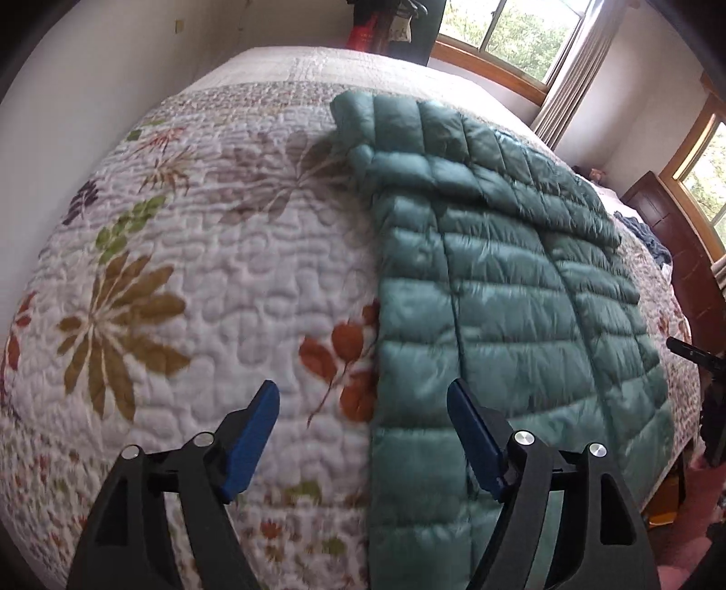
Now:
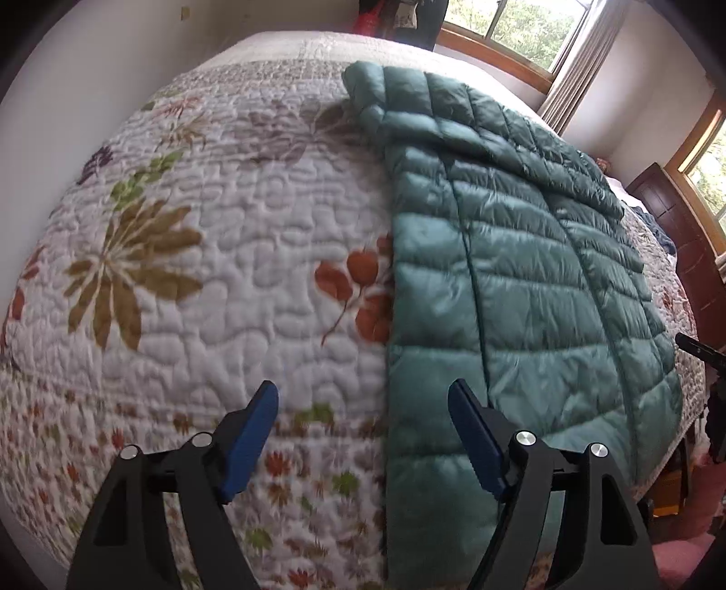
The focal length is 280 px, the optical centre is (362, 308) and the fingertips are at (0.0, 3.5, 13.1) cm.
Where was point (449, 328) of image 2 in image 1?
[433, 409]
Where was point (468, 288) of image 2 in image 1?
[454, 362]
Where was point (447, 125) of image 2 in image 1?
[439, 166]
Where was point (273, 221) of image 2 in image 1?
[256, 289]
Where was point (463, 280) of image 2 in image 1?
[449, 353]
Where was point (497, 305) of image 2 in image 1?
[483, 377]
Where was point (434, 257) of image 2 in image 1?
[419, 331]
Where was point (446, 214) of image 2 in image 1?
[435, 276]
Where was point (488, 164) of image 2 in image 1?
[482, 208]
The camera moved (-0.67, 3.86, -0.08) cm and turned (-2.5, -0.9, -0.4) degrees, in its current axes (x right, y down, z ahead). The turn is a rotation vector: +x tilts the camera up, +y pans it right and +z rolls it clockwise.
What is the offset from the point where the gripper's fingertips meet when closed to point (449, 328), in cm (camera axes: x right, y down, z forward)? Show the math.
Same point in image 1: (433, 409)
Lens distortion: too large to triangulate
Depth ≈ 14.8 cm
Right of the camera ≈ 4.8 cm
Down from the camera ≈ 1.1 cm
From the fingertips = (right, down, depth) - fingertips = (4.8, 1.1, 14.8) - (0.0, 3.5, 13.1) = (4.8, -2.4, 1.7) cm
Between the fingers? no
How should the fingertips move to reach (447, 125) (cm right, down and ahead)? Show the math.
Same point in image 1: (439, 166)
Lens distortion: too large to triangulate
Depth ≈ 22.6 cm
Right of the camera ≈ 8.5 cm
Down from the camera ≈ -18.3 cm
From the fingertips = (right, down, depth) - fingertips = (8.5, -18.3, 22.6) - (0.0, 3.5, 13.1) = (8.5, -21.8, 9.5) cm
Between the fingers? no
